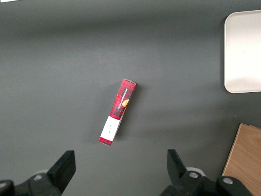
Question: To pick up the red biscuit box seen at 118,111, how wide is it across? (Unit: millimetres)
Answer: It measures about 41 mm.

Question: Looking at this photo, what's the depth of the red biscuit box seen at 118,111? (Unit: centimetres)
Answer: About 48.3 cm.

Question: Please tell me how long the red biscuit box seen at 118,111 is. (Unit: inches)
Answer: It's 8.5 in long.

